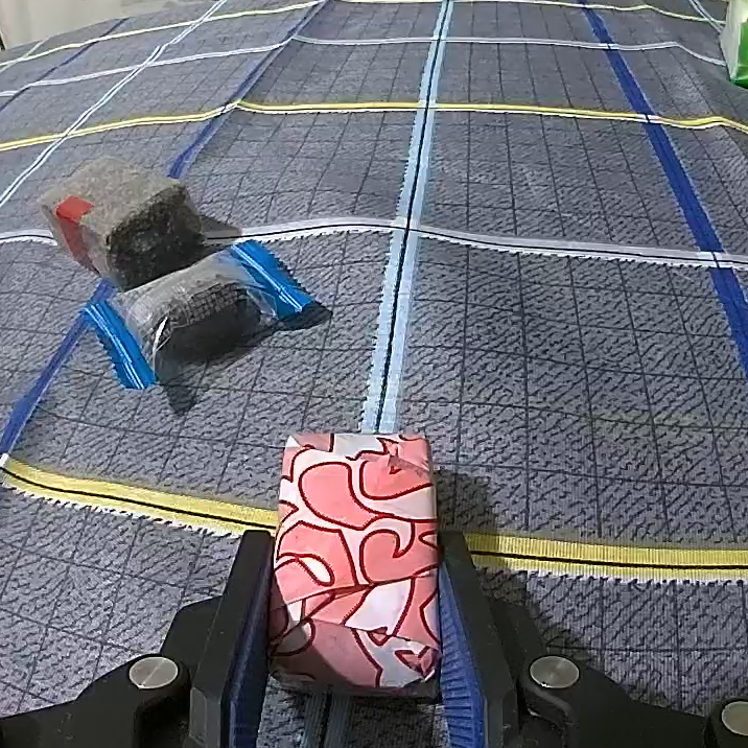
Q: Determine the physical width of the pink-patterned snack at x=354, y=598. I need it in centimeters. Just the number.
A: 2.9
